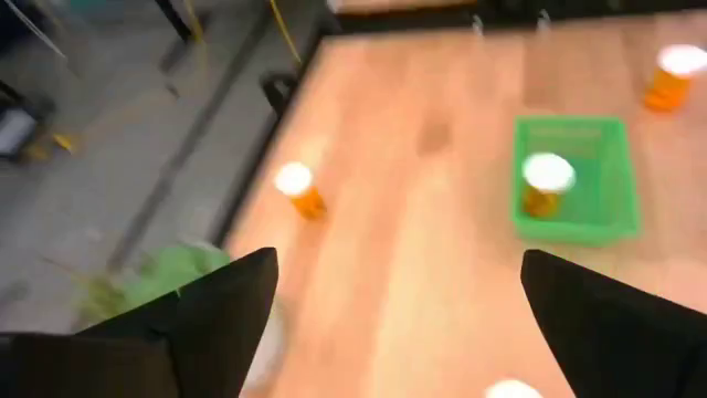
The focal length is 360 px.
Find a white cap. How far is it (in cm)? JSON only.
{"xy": [548, 171], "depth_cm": 37.9}
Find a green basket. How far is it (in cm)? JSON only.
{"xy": [598, 217], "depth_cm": 40.8}
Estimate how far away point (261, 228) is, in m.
0.51
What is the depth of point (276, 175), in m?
0.57
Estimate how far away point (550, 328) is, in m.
0.09
